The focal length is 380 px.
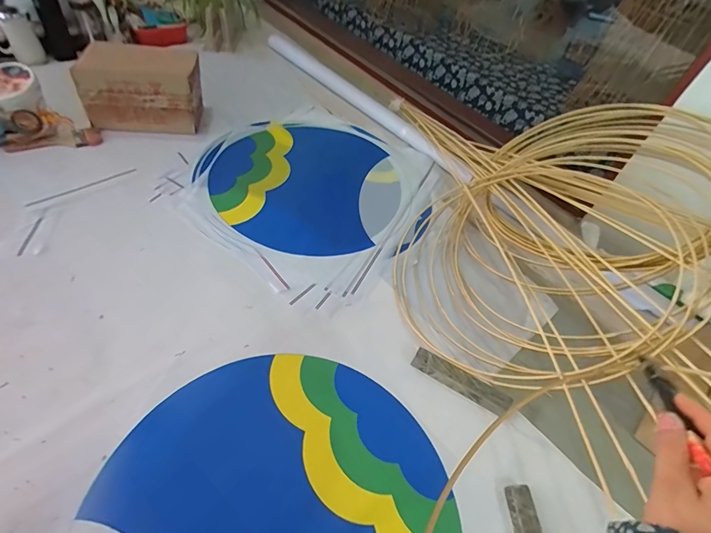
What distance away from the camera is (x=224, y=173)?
95.6 centimetres

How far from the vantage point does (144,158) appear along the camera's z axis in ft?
2.991

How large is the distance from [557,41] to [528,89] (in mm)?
511

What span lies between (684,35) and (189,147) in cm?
155.8

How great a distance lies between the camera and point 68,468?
1.686 ft

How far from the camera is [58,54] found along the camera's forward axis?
1140 mm

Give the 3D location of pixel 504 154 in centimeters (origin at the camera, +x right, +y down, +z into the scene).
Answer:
(39.5, -29.7, 100.9)

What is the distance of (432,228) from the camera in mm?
918

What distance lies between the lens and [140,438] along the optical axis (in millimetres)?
550

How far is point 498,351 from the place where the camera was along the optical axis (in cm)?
74.4

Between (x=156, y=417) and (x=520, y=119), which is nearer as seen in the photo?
(x=156, y=417)

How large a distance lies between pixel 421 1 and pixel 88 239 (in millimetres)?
1800

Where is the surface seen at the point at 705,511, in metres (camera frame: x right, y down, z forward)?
(0.216, 0.151, 0.235)

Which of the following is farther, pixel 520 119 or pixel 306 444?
pixel 520 119

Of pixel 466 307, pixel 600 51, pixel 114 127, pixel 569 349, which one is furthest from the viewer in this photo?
pixel 600 51

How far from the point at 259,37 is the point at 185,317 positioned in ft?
4.047

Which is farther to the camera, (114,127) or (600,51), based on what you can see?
(600,51)

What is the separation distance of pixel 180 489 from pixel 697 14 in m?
1.811

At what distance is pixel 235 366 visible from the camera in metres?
0.637

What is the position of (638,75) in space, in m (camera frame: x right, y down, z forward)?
(1.005, -0.680, 1.352)

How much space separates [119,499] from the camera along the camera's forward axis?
50.5 centimetres

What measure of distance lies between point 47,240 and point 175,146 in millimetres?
382

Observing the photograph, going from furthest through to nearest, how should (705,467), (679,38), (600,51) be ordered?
(600,51)
(679,38)
(705,467)
